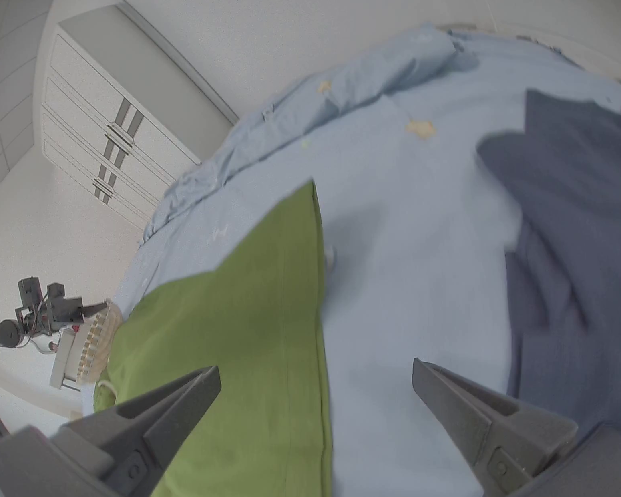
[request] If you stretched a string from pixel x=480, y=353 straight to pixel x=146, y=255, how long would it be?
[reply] ~39.9 in
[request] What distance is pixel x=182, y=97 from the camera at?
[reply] ~41.8 in
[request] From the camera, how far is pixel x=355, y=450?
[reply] ~3.1 in
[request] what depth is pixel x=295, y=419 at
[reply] ~4.0 in
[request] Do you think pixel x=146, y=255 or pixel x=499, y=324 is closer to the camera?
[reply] pixel x=499, y=324
